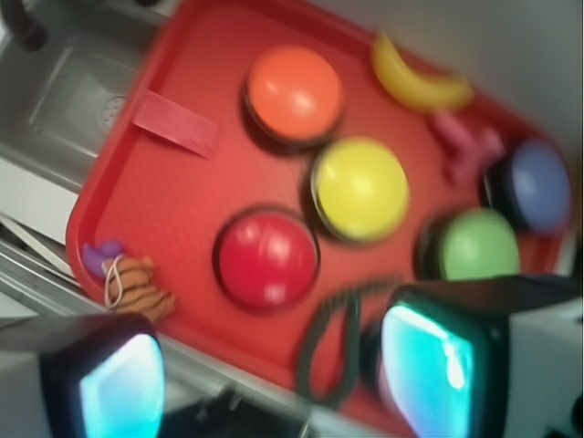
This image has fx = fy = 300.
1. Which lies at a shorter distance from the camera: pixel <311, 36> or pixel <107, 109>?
Going with pixel <311, 36>.
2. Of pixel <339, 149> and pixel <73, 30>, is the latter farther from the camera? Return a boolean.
true
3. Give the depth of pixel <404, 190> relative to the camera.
I'd say 23.1 cm.
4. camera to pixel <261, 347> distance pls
Approximately 24.4 cm.
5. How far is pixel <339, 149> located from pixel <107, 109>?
Around 24.9 cm.
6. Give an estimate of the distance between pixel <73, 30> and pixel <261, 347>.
It comes to 37.3 cm.
